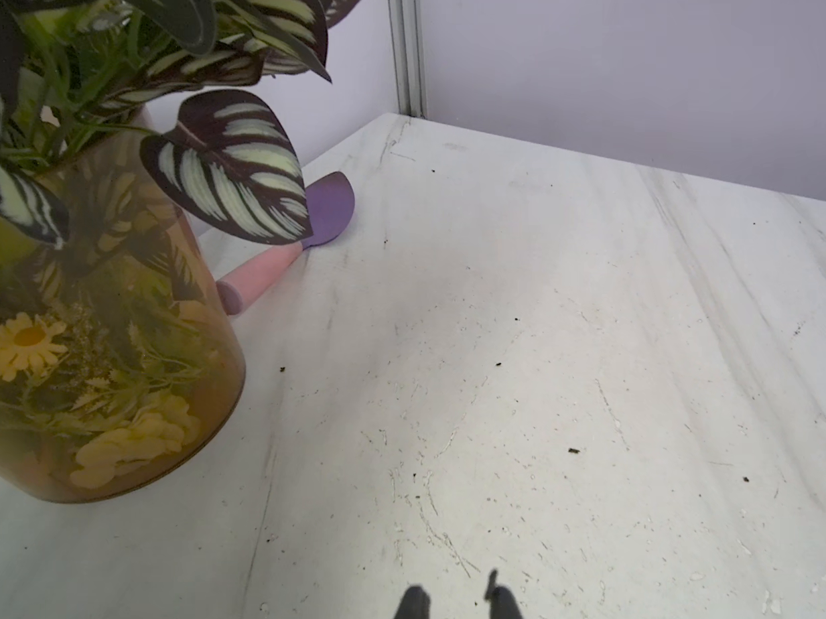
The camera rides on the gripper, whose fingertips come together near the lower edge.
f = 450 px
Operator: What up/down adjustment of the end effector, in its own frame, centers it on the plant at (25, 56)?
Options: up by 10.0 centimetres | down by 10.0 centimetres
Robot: up by 10.0 centimetres
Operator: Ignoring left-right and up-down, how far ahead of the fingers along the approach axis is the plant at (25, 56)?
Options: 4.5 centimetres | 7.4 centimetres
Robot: 7.4 centimetres
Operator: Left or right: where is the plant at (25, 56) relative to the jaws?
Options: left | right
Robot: left
